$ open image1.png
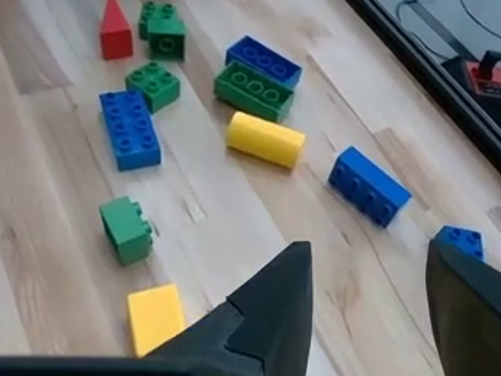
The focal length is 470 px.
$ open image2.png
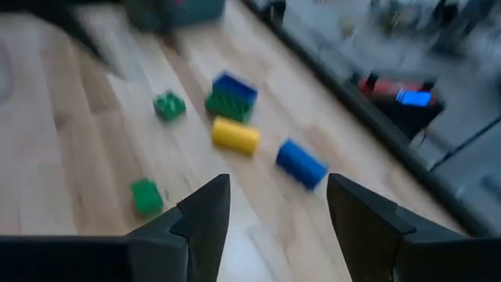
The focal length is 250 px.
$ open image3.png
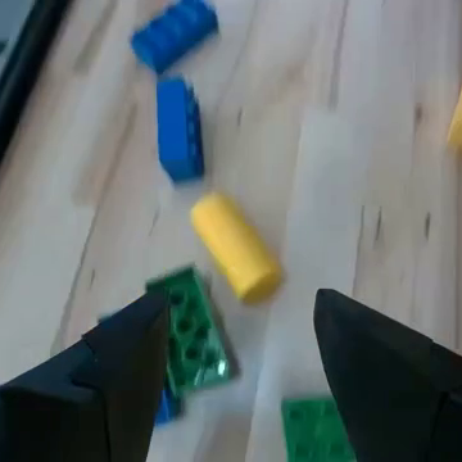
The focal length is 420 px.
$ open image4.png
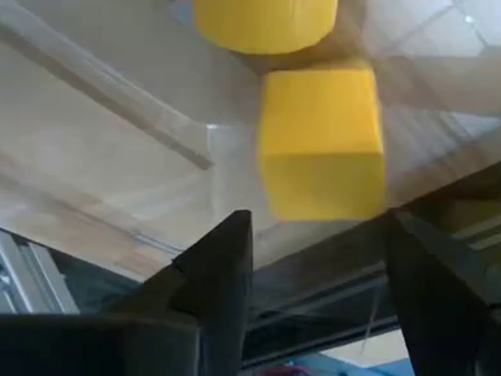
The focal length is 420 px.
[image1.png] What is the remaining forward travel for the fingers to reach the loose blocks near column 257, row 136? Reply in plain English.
Looks like 0.272 m.
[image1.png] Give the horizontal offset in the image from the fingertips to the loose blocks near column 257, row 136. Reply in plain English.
Should be 0.062 m to the left.
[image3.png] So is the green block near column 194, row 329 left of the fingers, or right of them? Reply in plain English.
Left.
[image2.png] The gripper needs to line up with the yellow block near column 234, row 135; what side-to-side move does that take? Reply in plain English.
Close to 0.036 m to the left.
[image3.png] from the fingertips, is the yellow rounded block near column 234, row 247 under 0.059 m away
no
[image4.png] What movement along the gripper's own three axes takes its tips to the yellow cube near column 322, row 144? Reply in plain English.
0.001 m to the right, 0.023 m up and 0.001 m forward in the gripper frame.
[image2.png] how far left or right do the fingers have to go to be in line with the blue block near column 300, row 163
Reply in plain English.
Looks like 0.046 m to the right.
